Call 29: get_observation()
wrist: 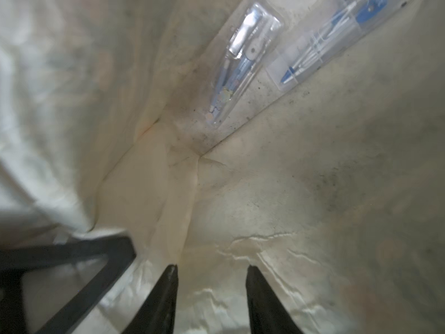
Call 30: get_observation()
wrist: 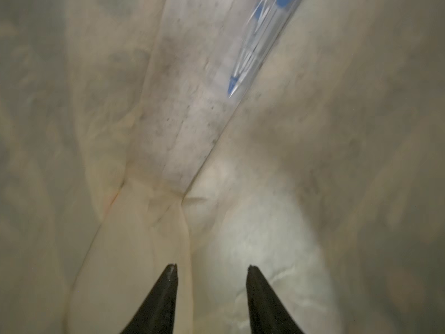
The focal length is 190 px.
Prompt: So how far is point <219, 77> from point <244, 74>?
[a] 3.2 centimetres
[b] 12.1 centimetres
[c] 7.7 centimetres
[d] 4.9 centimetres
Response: [a] 3.2 centimetres

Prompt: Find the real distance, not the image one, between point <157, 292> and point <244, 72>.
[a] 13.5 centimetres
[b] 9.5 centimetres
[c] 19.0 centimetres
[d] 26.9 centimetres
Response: [c] 19.0 centimetres

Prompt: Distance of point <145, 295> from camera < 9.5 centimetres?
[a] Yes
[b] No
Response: [b] No

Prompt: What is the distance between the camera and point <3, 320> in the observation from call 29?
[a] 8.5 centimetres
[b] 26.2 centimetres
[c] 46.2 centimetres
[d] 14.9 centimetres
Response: [a] 8.5 centimetres

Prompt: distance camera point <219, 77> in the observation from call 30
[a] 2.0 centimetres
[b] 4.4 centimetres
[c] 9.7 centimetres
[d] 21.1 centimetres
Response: [d] 21.1 centimetres

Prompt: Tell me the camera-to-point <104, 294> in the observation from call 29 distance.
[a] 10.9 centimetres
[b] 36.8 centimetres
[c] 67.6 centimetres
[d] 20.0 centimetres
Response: [a] 10.9 centimetres

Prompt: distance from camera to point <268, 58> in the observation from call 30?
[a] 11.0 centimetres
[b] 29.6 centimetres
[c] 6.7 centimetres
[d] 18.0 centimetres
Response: [d] 18.0 centimetres

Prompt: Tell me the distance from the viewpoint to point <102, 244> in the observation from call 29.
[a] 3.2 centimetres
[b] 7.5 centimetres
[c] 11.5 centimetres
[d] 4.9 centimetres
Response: [c] 11.5 centimetres

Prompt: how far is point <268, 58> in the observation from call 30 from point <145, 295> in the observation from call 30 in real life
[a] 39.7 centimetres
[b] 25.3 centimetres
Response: [b] 25.3 centimetres

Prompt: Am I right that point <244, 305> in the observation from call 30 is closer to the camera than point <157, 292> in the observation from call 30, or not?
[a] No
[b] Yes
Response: [a] No

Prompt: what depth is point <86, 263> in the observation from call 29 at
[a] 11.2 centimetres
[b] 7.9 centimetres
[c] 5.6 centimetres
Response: [a] 11.2 centimetres

